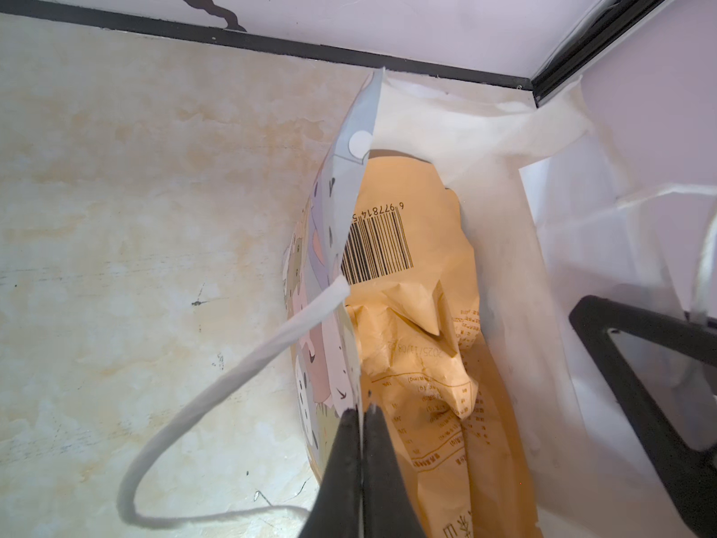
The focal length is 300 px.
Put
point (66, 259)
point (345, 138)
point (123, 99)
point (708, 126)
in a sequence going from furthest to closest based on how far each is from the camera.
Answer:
point (708, 126)
point (123, 99)
point (66, 259)
point (345, 138)

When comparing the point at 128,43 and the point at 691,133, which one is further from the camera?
the point at 691,133

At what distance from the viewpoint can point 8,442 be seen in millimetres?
242

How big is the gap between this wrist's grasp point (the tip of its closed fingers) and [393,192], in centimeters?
10.8

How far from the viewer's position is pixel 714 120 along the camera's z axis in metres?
0.39

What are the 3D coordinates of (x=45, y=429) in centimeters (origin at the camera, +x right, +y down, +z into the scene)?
(-25.6, 12.2, 25.1)

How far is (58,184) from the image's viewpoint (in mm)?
282

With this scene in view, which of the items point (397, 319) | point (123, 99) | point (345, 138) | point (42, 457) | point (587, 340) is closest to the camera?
point (345, 138)

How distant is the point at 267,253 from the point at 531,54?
576mm

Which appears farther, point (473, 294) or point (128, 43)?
point (128, 43)

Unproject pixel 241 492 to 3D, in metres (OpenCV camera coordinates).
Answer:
(-0.108, 0.193, 0.285)

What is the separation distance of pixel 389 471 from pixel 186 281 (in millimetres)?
298

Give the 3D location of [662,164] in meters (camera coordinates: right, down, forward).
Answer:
(0.454, -0.146, 0.441)

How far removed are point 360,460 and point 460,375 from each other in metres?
0.13

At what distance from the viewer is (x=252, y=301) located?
0.32 metres

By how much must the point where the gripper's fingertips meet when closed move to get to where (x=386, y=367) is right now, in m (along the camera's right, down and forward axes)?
(0.018, 0.009, 0.089)

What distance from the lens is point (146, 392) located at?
0.909ft

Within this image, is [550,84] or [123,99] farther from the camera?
[550,84]

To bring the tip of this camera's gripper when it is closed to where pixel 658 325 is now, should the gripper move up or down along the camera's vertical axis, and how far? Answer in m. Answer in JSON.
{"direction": "up", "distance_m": 0.026}

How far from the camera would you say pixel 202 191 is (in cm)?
32.3

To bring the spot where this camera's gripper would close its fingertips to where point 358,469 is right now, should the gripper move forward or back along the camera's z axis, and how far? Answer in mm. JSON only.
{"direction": "back", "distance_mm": 26}

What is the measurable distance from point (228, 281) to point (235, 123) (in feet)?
0.58

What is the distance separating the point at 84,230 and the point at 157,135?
0.12 m

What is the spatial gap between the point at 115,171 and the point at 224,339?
0.19 metres

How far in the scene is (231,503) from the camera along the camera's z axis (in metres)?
0.28

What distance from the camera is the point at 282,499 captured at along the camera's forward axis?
11.58 inches

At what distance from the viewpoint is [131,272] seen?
11.41 inches
